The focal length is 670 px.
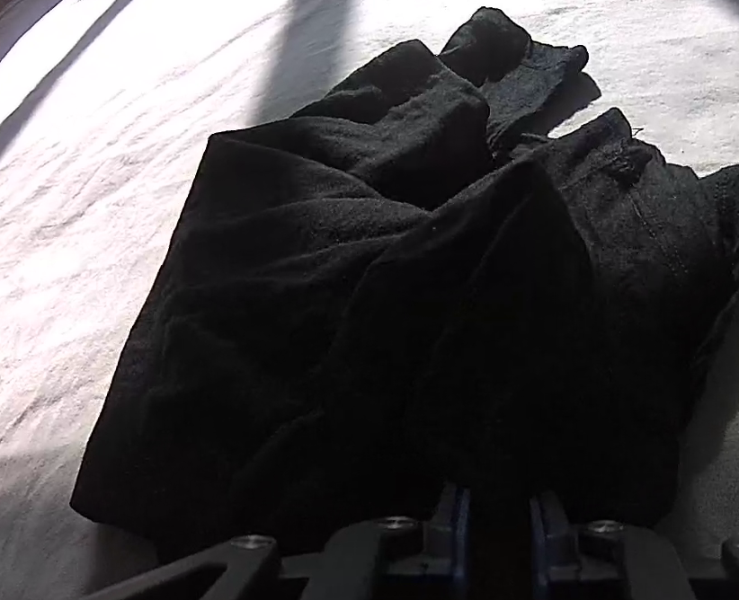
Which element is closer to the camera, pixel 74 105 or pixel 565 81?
pixel 565 81

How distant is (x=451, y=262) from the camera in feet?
0.51

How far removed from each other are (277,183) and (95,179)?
0.702 feet

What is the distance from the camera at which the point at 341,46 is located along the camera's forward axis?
43.1 cm

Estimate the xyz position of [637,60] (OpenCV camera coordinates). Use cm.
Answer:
(13.4, -12.7, 31.1)

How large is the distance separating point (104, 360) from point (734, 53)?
339 millimetres

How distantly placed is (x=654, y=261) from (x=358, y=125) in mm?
159

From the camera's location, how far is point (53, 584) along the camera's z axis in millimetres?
206

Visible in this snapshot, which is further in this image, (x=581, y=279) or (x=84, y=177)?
(x=84, y=177)

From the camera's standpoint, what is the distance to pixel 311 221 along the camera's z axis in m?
0.22

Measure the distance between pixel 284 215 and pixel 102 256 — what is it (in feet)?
0.51

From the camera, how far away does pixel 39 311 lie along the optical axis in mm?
332

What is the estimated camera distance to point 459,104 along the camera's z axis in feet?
0.88

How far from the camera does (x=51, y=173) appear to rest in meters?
0.46

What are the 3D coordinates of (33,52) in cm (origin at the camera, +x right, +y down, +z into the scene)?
(-50.7, -35.8, 84.6)

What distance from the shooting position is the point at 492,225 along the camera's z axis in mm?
151

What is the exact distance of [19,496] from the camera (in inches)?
9.59

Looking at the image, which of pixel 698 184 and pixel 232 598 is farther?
pixel 698 184

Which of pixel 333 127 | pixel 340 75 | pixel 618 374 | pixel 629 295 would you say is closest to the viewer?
pixel 618 374

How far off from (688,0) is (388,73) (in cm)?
20.1

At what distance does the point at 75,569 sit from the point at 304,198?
160mm

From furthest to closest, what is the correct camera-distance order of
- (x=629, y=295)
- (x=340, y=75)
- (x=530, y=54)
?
(x=340, y=75) > (x=530, y=54) > (x=629, y=295)

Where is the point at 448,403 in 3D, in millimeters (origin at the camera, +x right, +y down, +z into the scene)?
(17, 23, 146)
